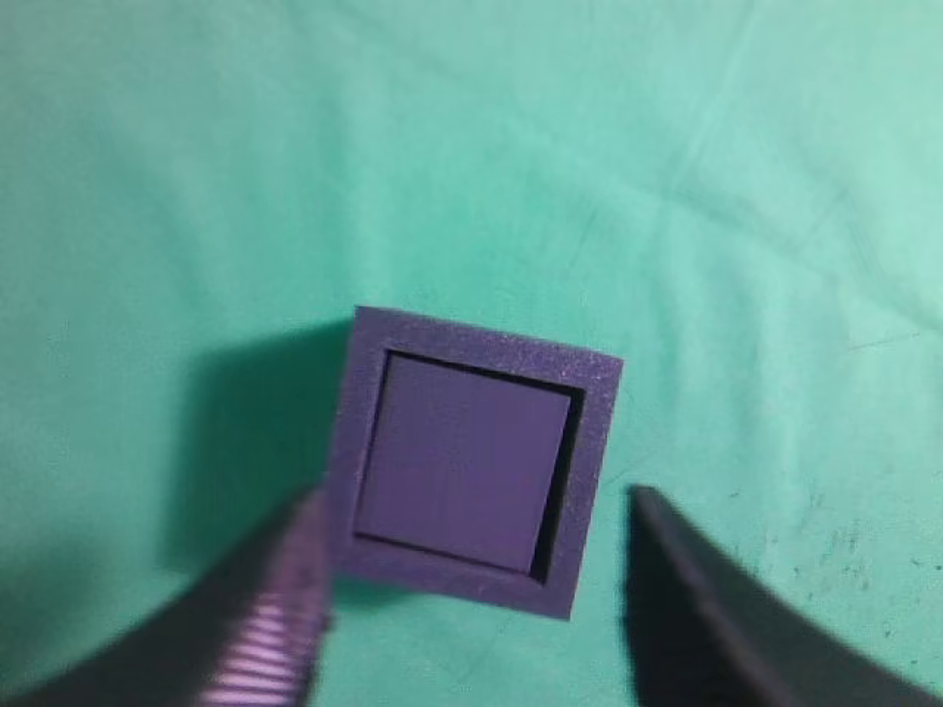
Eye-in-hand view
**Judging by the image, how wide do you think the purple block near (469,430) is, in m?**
0.083 meters

